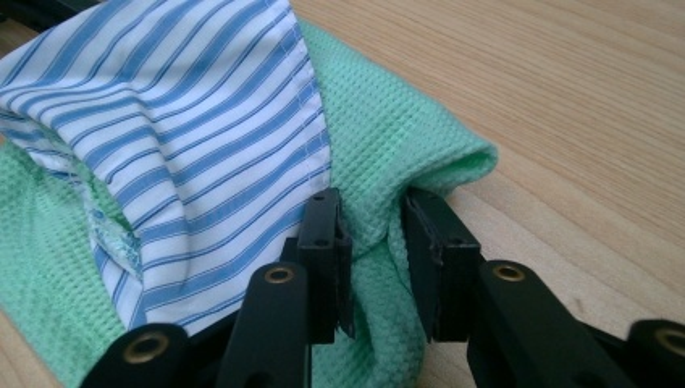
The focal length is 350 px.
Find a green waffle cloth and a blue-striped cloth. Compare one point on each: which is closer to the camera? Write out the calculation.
Green waffle cloth: pixel (403, 146), depth ≈ 9.4 cm
Blue-striped cloth: pixel (160, 92), depth ≈ 12.7 cm
Comparison: 9.4 < 12.7
Answer: green waffle cloth
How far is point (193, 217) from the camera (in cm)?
9.7
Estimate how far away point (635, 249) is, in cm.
10.9
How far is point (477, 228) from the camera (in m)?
0.115
